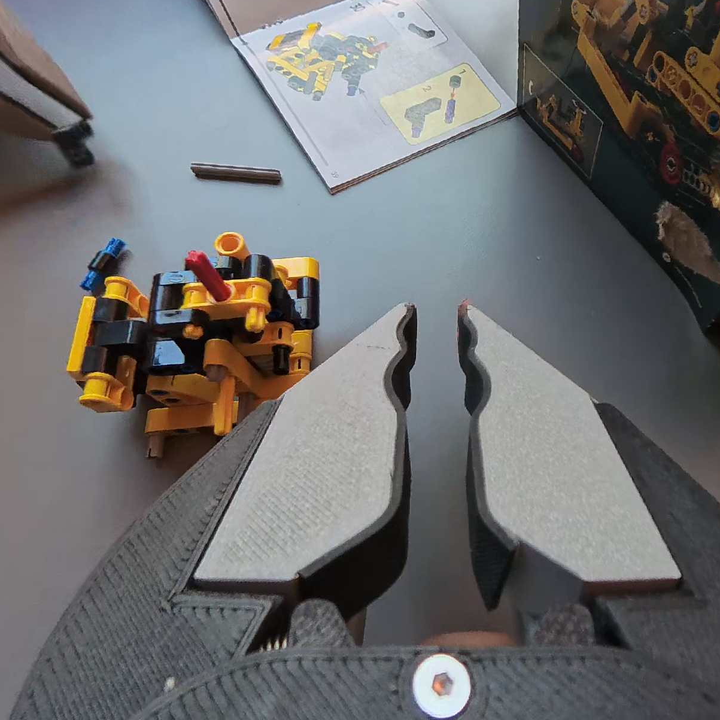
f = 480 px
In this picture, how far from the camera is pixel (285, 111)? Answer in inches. 9.3
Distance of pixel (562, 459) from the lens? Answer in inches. 3.1
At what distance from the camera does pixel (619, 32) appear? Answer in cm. 13.7
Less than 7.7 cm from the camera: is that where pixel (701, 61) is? nope
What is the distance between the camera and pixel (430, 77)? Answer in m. 0.235
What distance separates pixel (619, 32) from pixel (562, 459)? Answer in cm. 14.1
